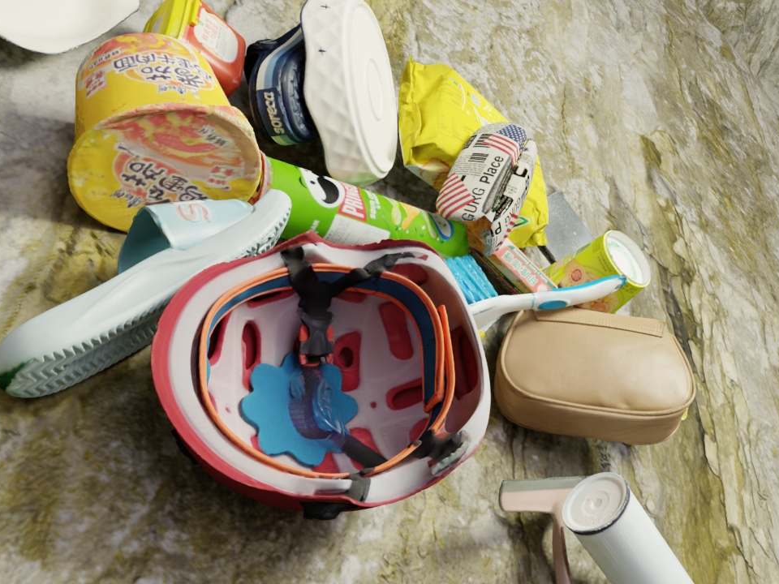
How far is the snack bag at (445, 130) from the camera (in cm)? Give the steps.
Edges: (399, 90), (547, 224)
Actual size parallel to the image plane ~ 24.4 cm
Size in the image = sqrt((547 - 399)**2 + (224 - 90)**2) = 200 px
Focal length ~ 740 px
Distance from the camera = focal length * actual size / size in the image = 740 * 24.4 / 200 = 90.3 cm
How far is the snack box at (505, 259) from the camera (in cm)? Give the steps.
Edges: (465, 224), (534, 292)
Actual size parallel to the image plane ~ 11.2 cm
Size in the image = sqrt((534 - 465)**2 + (292 - 224)**2) = 97 px
Distance from the camera = focal length * actual size / size in the image = 740 * 11.2 / 97 = 85.4 cm
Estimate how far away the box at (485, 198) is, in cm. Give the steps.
Edges: (527, 135), (469, 241)
Actual size parallel to the image plane ~ 13.1 cm
Size in the image = sqrt((527 - 469)**2 + (241 - 135)**2) = 121 px
Distance from the camera = focal length * actual size / size in the image = 740 * 13.1 / 121 = 80.1 cm
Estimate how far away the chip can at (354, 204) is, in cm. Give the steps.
Edges: (263, 187), (469, 253)
Actual size parallel to the image plane ~ 21.3 cm
Size in the image = sqrt((469 - 263)**2 + (253 - 187)**2) = 216 px
Distance from the camera = focal length * actual size / size in the image = 740 * 21.3 / 216 = 73.0 cm
